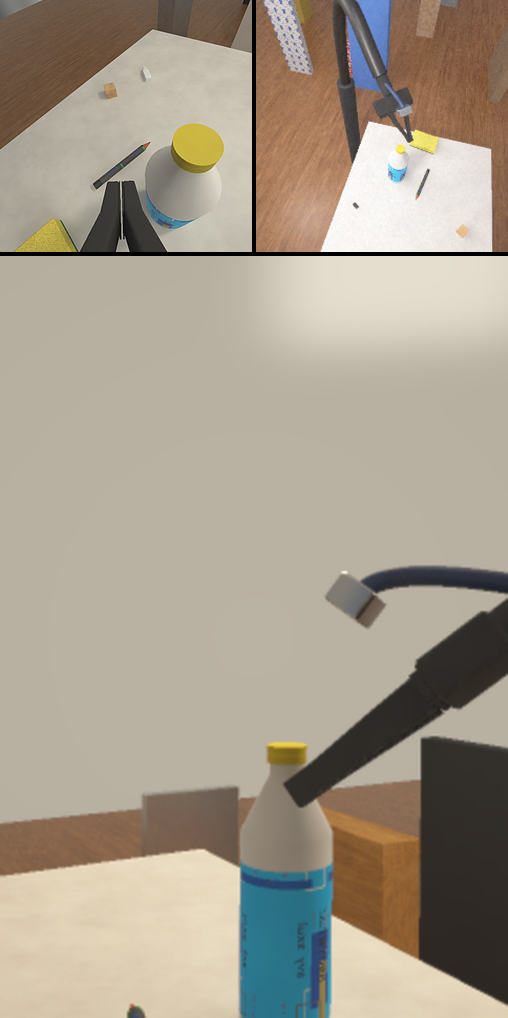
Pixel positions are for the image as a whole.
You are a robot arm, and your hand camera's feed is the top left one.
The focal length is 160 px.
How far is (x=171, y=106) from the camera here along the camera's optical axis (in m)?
0.399

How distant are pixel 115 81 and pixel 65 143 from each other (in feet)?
0.743

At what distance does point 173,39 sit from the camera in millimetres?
572

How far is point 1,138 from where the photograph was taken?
151.9 centimetres

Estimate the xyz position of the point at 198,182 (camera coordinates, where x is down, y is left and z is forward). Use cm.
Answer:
(4.0, -5.2, 11.7)

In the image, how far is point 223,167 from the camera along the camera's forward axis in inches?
11.86

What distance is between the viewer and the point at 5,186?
33.1 centimetres

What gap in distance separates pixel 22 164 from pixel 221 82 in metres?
0.513

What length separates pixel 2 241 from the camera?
0.275 meters

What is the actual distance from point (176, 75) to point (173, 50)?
12.4 centimetres

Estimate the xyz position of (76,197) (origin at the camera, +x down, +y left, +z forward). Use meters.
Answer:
(0.131, 0.091, 0.302)

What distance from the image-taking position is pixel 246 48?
1685mm

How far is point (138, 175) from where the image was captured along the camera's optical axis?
311mm

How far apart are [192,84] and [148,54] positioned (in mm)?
190

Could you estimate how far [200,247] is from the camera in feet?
0.786

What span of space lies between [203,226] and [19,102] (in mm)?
2036

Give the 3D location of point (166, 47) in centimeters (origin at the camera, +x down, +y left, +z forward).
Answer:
(-26.1, -13.6, 54.7)
